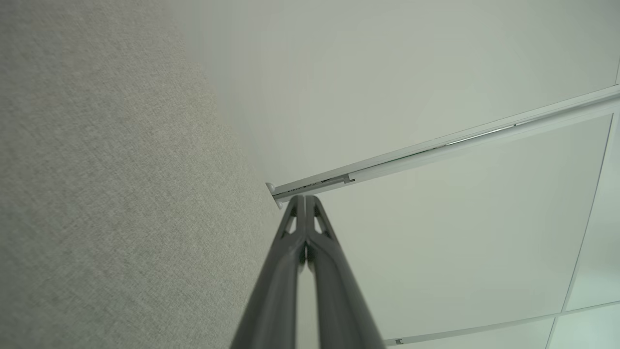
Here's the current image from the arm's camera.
Q: Between the point at column 59, row 285 and the point at column 189, row 64, which is further from where the shot was taken?
A: point at column 189, row 64
Q: The point at column 489, row 22 and the point at column 524, row 315: which one is nearer to the camera?
A: point at column 489, row 22
Q: which one closer to camera, the point at column 252, row 85 or the point at column 316, row 172?
A: point at column 252, row 85
Q: From where this photo was taken, how far away is the point at column 207, row 259? (in centimeters) A rough figure will do. Leave out the unit.
A: 21
Q: The point at column 252, row 85 and the point at column 189, row 64: distance? (in centimeters) A rough figure will do. Leave out the unit.
A: 36
Q: If I drew a straight line from the point at column 489, row 22 to the point at column 59, row 285, how long would it be? (in centimeters) A rough figure will do. Leave out the unit.
A: 78
